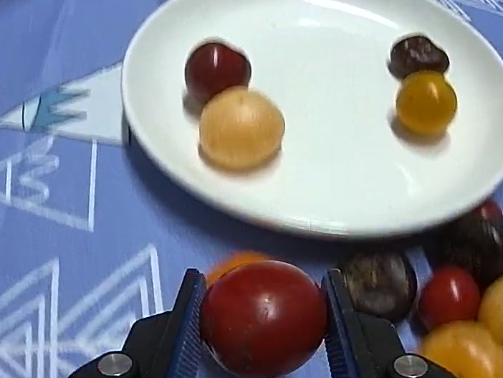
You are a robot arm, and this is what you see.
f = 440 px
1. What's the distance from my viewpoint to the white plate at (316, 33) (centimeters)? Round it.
It's roughly 33 cm from the lens.
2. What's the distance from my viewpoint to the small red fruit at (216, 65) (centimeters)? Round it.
It's roughly 25 cm from the lens.
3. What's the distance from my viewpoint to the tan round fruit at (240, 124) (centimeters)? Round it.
It's roughly 23 cm from the lens.
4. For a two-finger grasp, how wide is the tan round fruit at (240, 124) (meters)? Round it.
I'd put it at 0.05 m.
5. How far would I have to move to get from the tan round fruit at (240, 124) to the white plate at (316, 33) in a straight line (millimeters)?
About 145 mm, straight-line.
